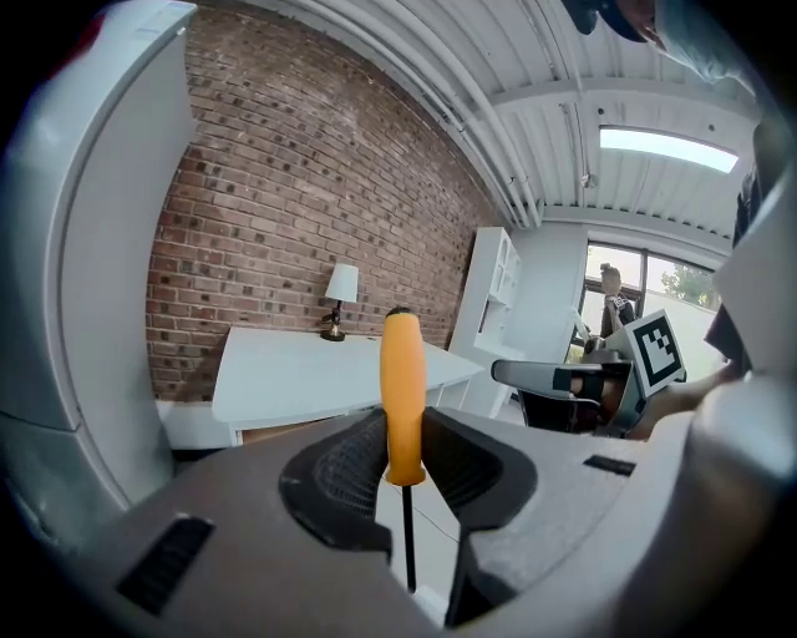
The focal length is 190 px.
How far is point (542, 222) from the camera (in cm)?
235.5
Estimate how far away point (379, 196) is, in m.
1.032
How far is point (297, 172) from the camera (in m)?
0.701
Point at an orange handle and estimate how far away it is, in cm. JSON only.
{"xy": [402, 396], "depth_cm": 9.5}
